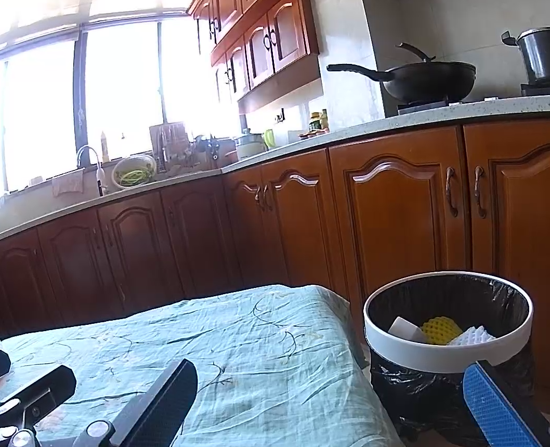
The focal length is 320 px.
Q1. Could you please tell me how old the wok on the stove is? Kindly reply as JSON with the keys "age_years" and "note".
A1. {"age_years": null, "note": "The wok's age can't be told from the photo."}

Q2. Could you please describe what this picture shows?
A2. A kitchen with brown wooden cabinets, a wok and a pot on the counter, a bin with a black liner, and a surface covered with a light blue-green cloth in front of the gripper.

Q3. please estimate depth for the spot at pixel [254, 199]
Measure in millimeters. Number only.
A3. 1489

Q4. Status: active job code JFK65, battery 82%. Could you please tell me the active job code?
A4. It's JFK65.

